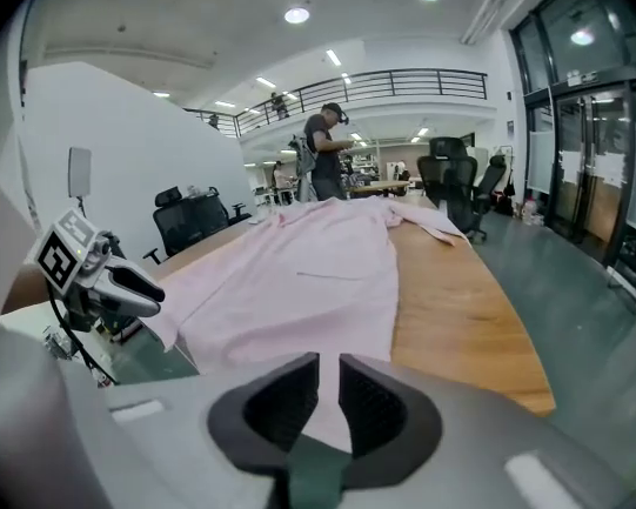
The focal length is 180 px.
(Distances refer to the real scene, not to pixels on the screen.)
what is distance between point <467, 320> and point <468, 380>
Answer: 8.1 cm.
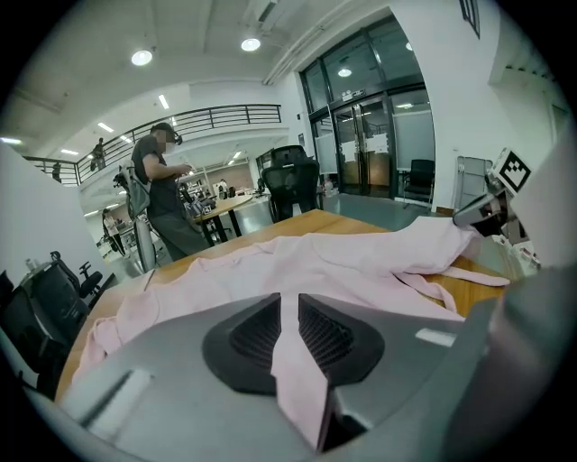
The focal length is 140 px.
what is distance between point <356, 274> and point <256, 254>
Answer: 24.7 cm.
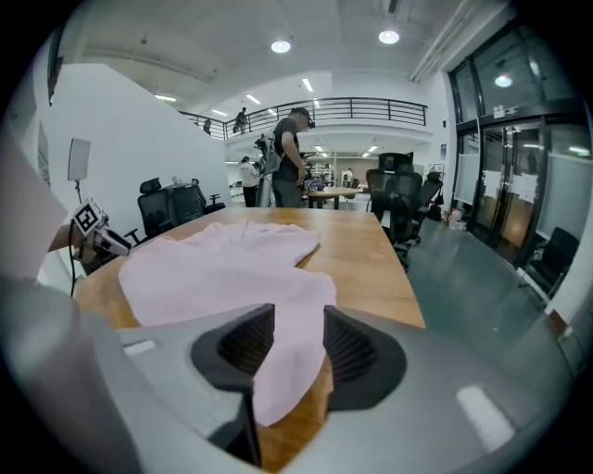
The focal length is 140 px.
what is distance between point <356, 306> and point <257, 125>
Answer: 632.0 cm.
